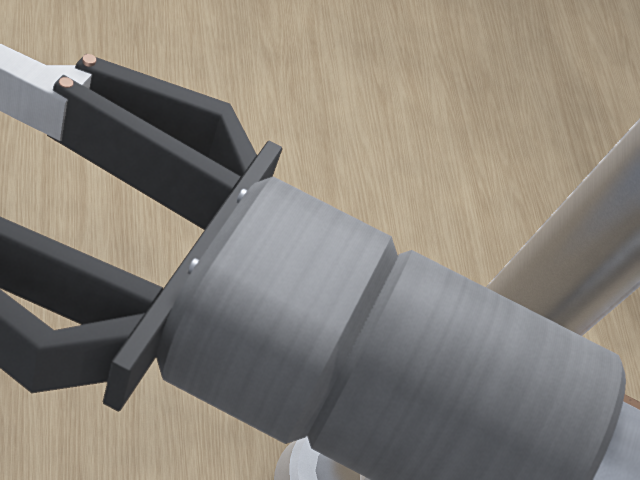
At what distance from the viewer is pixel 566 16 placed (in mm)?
1066

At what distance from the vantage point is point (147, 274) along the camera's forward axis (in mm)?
736

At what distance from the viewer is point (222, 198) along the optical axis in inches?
13.87

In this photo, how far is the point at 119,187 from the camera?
760 millimetres

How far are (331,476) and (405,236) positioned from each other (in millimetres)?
246

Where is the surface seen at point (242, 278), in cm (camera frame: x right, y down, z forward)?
(-2.2, 1.1, 31.0)

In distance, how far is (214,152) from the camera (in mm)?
379

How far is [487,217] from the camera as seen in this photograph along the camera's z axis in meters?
0.890

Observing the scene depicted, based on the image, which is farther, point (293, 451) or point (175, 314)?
point (293, 451)

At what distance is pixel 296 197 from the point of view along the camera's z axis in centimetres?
33.7

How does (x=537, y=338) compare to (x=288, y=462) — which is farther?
(x=288, y=462)

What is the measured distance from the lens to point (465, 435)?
30.1cm

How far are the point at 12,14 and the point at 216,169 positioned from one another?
1.658 feet

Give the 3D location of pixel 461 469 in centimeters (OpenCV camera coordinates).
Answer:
(4.0, 6.5, 30.4)

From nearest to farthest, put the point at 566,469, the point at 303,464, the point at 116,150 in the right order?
the point at 566,469 → the point at 116,150 → the point at 303,464

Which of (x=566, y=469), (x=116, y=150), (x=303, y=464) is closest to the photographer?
(x=566, y=469)

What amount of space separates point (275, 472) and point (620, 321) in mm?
351

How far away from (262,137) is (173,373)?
1.737ft

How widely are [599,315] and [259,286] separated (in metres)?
0.194

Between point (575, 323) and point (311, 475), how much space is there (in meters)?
0.272

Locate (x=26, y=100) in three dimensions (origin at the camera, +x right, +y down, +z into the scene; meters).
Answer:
(-0.099, -0.047, 0.363)

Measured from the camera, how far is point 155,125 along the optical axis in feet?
1.244

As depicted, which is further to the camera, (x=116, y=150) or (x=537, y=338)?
(x=116, y=150)
